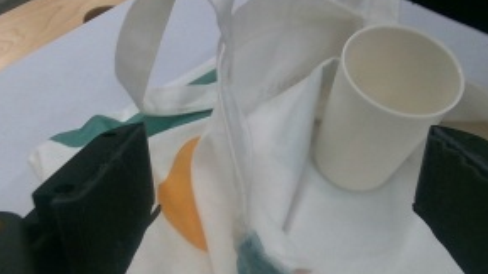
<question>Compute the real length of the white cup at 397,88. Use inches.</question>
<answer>Roughly 4.4 in at its longest.</answer>
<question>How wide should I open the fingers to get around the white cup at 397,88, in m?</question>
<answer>About 0.068 m.</answer>
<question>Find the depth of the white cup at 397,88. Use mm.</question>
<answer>Close to 256 mm.</answer>
